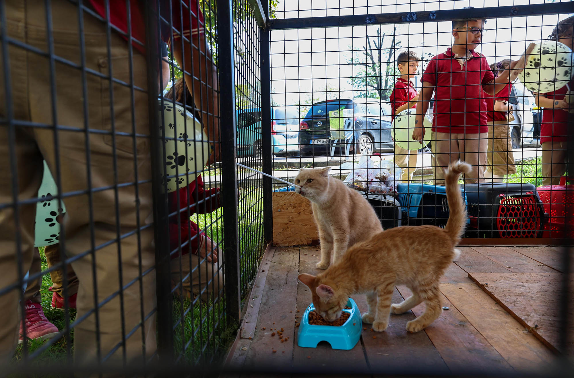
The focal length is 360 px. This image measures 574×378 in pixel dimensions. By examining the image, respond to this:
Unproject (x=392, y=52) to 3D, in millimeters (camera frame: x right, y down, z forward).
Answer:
(1763, -2280, 5969)

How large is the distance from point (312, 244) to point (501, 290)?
71.5 inches

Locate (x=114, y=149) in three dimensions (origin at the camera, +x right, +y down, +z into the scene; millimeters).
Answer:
(-398, -90, 823)

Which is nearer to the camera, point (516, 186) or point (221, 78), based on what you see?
point (221, 78)

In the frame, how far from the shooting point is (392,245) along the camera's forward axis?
83.0 inches

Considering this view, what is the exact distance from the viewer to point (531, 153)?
6.78m

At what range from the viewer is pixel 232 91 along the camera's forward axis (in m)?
1.69

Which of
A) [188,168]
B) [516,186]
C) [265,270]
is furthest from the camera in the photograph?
[516,186]

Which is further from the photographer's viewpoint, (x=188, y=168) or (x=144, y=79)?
(x=188, y=168)

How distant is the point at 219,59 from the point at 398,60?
2901mm

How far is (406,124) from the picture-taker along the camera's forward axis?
4320 millimetres

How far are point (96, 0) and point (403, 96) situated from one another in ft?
12.3

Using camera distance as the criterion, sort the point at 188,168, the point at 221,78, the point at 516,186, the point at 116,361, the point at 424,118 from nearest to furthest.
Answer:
the point at 116,361
the point at 188,168
the point at 221,78
the point at 516,186
the point at 424,118

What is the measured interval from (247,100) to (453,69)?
253 centimetres

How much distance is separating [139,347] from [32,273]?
121cm

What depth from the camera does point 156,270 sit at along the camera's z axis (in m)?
1.06

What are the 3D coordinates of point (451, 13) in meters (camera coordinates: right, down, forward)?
(1.53, -1.62, 3.30)

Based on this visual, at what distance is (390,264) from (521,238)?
7.43ft

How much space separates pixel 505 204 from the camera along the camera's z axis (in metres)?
3.52

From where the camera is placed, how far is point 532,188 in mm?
3551

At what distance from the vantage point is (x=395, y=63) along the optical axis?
381 centimetres

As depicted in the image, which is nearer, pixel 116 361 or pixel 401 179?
pixel 116 361

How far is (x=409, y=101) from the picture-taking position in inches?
153
